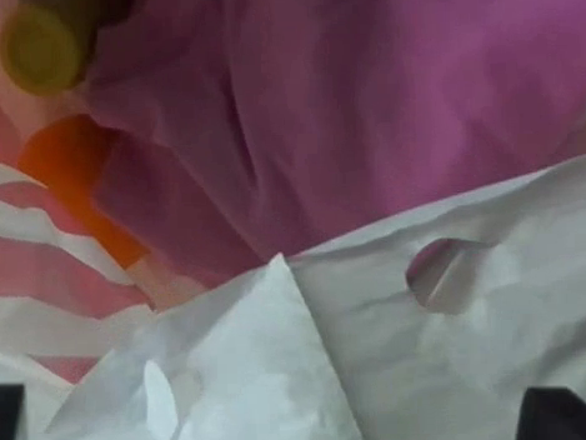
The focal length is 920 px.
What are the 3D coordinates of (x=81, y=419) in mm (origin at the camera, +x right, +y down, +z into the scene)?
(-56, 54, 240)

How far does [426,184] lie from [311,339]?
146mm

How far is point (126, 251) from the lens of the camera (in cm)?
38.4

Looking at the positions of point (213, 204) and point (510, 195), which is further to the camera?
point (213, 204)

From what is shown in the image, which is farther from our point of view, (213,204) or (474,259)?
(213,204)

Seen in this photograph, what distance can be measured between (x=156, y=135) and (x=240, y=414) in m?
0.18

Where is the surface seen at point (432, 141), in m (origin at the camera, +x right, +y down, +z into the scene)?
(0.047, -0.027, 0.338)

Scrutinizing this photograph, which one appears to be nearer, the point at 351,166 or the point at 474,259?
the point at 474,259

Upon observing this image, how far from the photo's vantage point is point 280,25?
34.5cm

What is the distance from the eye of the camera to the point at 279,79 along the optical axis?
347 mm

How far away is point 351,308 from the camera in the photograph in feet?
0.70

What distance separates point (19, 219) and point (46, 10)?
0.346 ft

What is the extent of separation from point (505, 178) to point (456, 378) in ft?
0.47

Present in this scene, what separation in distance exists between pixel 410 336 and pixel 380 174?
0.14 meters

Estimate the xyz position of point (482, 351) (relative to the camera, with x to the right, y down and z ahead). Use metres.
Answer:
(0.040, 0.029, 0.210)

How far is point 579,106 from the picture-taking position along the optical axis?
0.32 metres

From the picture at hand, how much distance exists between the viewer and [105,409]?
0.778 feet

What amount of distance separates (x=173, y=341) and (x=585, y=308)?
0.10 metres

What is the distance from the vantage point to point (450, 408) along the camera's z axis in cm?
20.2

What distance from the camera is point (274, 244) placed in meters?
0.36

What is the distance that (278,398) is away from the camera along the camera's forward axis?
0.665ft
